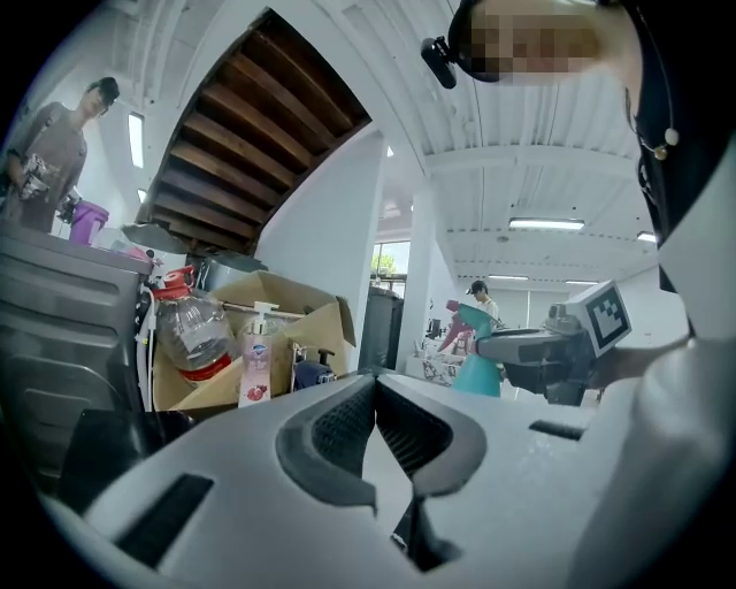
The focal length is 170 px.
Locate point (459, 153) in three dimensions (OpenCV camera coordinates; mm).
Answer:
(921, -1458, 1405)

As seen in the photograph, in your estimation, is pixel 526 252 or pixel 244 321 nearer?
pixel 244 321

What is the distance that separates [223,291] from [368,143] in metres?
1.671

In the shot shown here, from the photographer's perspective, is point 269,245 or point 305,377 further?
point 269,245

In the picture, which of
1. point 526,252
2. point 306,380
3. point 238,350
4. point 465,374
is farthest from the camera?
point 526,252

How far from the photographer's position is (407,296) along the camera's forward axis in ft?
5.862

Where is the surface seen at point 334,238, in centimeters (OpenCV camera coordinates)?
(-28.3, -41.9, 128.4)

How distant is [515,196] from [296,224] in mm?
2838

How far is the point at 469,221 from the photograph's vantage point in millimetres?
2724

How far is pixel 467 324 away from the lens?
0.211 metres

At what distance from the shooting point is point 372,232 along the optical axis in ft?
3.830

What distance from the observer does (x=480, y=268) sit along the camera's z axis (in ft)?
13.729

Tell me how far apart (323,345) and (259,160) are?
168.5 centimetres

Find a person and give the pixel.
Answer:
(48,150)

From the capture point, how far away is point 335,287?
3.907ft

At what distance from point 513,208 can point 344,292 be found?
9.113 ft

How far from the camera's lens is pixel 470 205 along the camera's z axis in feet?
7.556

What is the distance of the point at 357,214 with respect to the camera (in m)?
1.214
